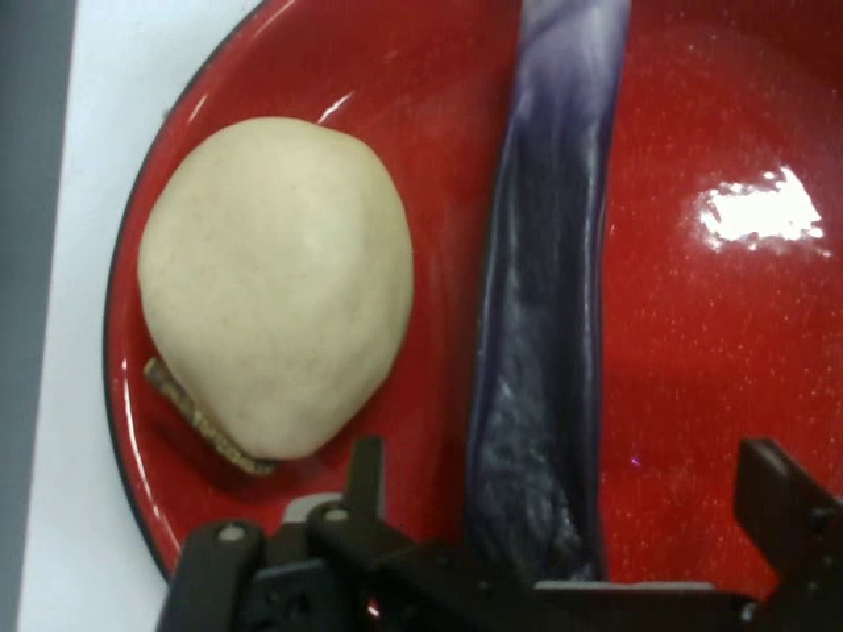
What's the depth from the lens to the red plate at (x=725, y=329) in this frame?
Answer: 228 mm
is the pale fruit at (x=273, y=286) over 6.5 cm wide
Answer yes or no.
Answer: yes
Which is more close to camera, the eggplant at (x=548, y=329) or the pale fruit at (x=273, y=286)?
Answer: the pale fruit
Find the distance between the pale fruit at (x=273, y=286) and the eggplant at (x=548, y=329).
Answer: 77 mm
